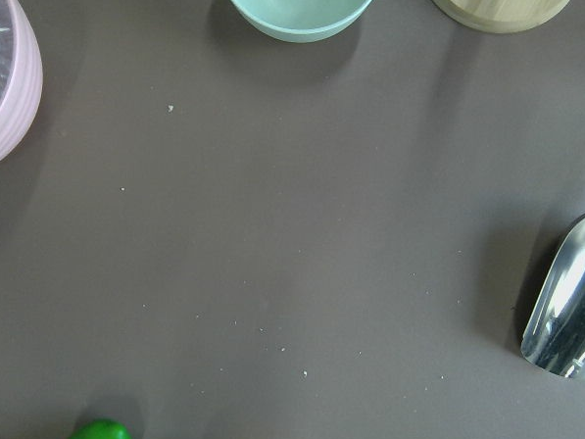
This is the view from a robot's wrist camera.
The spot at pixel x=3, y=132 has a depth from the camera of 32.1 cm.
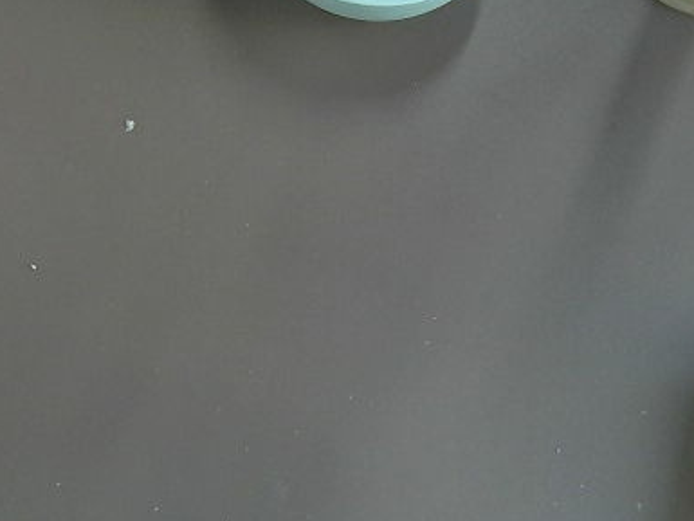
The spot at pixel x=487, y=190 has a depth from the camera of 40.4 cm.
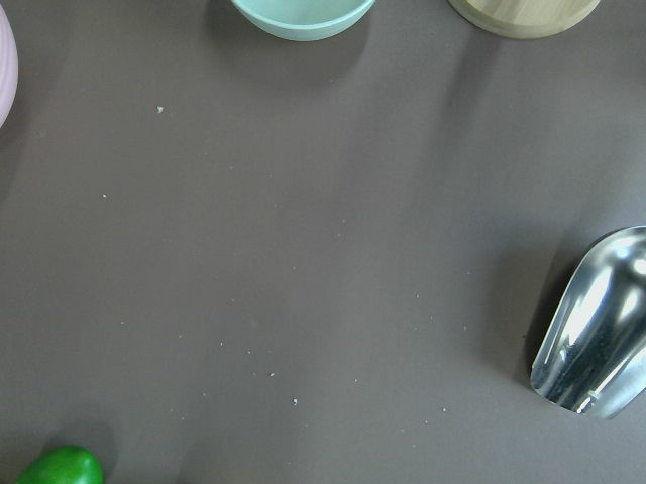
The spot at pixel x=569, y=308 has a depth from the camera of 34.1 cm.
